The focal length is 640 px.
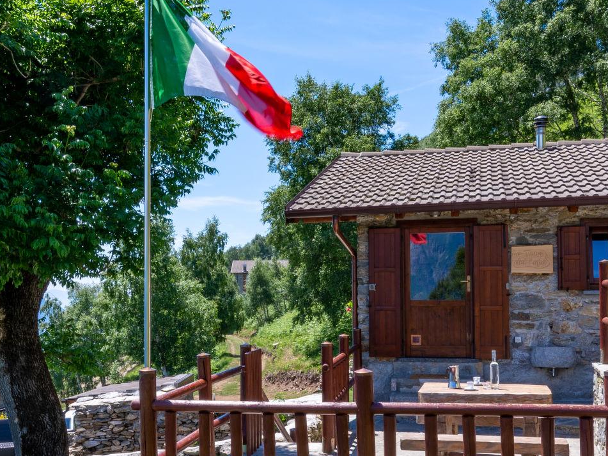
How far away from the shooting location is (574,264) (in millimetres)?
10985

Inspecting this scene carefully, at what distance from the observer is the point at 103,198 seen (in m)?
7.48

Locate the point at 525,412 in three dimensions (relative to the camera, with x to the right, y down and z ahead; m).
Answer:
(1.46, 1.27, 4.56)

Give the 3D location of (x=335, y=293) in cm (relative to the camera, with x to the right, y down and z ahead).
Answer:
(99, 241, 2351)

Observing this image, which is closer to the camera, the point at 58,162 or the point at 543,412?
the point at 543,412

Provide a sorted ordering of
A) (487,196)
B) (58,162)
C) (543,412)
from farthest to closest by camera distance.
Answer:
1. (487,196)
2. (58,162)
3. (543,412)

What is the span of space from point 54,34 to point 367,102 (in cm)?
1806

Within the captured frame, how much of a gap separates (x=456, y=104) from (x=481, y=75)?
1.75m

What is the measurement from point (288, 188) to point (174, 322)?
8859 mm

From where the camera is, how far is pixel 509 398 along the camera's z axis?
777 cm

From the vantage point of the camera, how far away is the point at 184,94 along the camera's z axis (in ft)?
20.2

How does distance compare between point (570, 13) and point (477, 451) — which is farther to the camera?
point (570, 13)

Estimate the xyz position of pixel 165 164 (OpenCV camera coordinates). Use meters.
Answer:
(-2.08, -0.92, 9.34)

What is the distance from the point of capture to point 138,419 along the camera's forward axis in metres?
12.7

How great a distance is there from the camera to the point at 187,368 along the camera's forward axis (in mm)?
30007

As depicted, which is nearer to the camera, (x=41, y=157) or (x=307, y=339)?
(x=41, y=157)

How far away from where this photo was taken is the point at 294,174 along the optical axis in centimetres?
2444

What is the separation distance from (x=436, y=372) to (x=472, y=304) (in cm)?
126

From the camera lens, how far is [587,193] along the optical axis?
10604 millimetres

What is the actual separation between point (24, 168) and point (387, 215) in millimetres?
6257

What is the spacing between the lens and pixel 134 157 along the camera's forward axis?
859 centimetres

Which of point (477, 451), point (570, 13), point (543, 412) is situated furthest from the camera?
point (570, 13)

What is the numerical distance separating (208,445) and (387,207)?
660 centimetres
